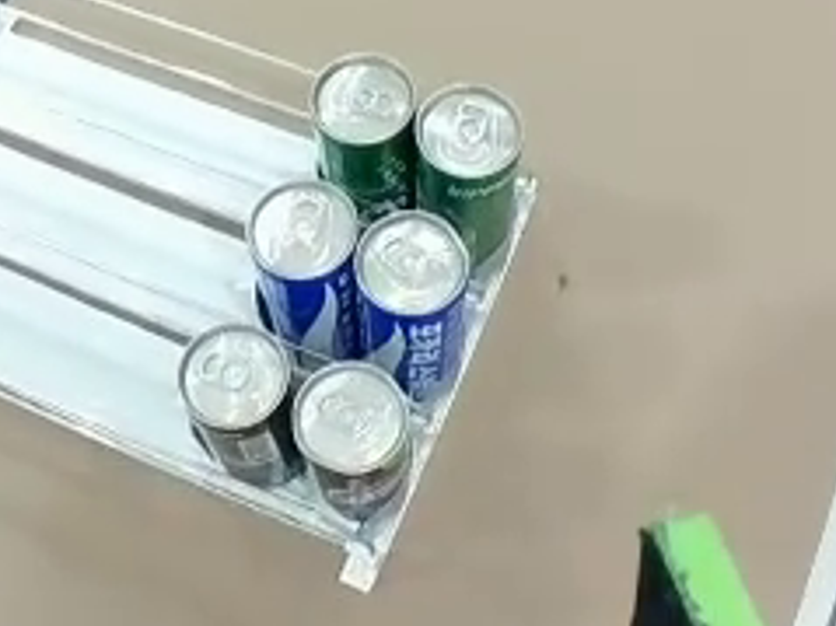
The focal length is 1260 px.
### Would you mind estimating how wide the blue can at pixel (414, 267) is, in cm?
4.7 cm.

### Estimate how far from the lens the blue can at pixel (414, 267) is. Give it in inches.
22.2 in.

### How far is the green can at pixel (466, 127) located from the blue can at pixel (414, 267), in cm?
7.7 cm.

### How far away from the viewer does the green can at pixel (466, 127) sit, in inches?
23.5 in.

